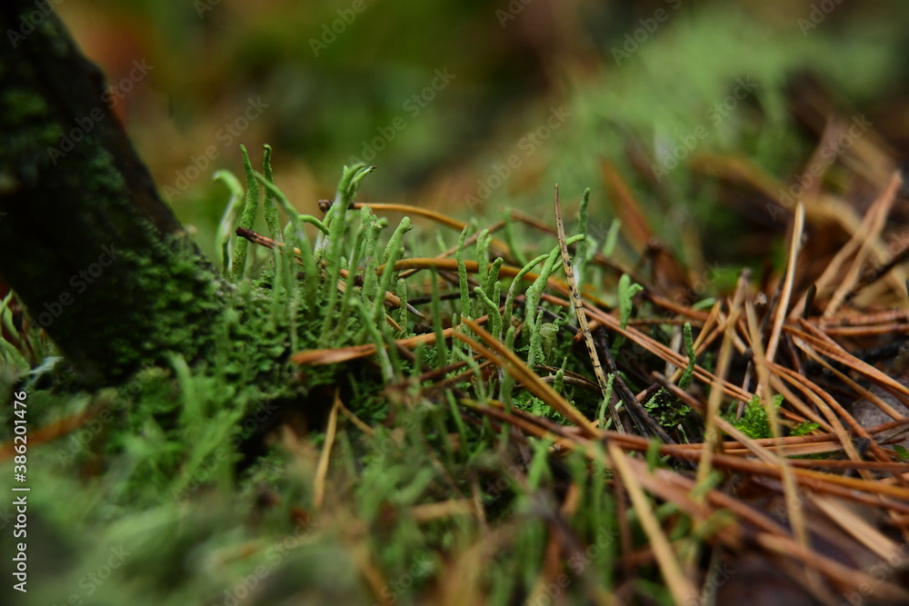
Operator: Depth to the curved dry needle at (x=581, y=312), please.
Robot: 14 cm
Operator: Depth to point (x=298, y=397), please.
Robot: 13 cm
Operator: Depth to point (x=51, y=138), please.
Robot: 11 cm
